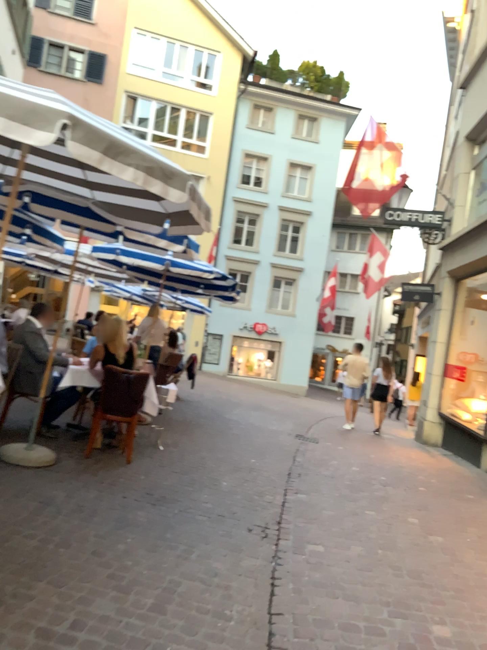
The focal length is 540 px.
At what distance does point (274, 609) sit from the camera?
2822mm

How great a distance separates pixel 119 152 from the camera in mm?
2105

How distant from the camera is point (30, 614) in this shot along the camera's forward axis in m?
2.36

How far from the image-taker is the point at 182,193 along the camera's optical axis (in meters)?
2.36

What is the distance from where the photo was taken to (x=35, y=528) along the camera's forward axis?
325cm

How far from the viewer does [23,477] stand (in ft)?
13.5

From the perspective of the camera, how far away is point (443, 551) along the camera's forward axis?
3957mm

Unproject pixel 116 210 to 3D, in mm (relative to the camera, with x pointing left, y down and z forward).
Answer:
(856, -728, 3693)

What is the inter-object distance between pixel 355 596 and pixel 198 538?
1059mm

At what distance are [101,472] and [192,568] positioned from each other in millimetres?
1709

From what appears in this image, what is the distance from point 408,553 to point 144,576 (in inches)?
76.6

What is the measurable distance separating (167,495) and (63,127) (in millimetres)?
3135

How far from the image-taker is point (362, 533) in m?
4.12

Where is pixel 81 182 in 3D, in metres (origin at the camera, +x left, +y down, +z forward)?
(1.07, -0.89, 3.60)

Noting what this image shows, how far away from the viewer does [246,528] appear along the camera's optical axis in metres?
3.89

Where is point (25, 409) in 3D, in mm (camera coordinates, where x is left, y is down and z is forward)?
(1867, 780, 4668)
